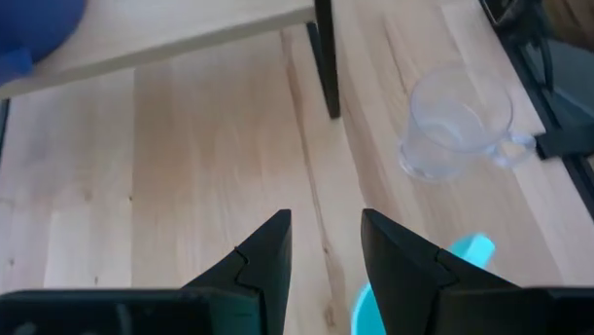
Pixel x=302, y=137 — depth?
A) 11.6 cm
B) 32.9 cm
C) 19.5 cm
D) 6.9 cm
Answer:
B) 32.9 cm
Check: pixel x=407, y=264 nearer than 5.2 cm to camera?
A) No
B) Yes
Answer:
A) No
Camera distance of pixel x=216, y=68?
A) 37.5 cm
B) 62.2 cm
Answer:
A) 37.5 cm
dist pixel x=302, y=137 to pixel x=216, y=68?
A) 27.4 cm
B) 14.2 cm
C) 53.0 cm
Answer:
B) 14.2 cm
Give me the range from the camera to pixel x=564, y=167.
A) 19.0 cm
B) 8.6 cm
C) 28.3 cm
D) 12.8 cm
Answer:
C) 28.3 cm
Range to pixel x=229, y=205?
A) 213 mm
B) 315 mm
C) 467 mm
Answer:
B) 315 mm
